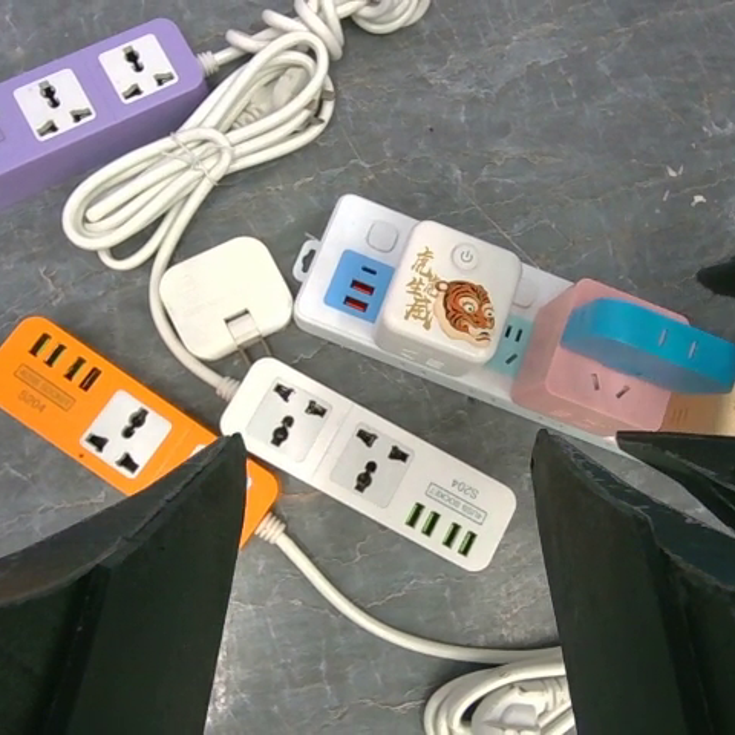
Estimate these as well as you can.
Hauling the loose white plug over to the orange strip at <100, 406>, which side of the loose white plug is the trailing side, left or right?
Right.
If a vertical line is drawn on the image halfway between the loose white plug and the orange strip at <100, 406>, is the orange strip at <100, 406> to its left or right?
Left.
